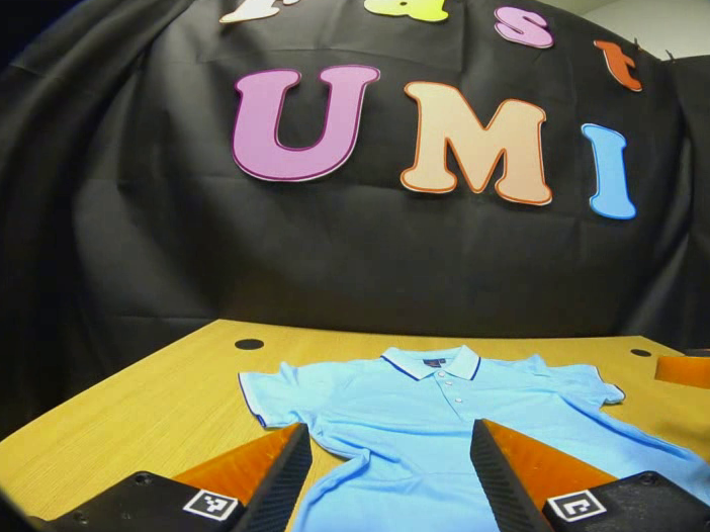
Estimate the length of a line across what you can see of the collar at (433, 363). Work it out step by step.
Actual size ≈ 14.6 cm
Opposite edges: (390, 363), (479, 363)
Apparent size = 479 - 390 = 89 px
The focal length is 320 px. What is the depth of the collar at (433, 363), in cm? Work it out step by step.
Depth = focal length * actual size / apparent size = 320 * 14.6 / 89 = 52.5 cm
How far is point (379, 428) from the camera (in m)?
0.303
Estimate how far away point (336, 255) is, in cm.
61.0
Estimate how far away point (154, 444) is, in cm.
20.7
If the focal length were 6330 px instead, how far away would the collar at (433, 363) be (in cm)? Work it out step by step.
Depth = focal length * actual size / apparent size = 6330 * 14.6 / 89 = 1038.4 cm
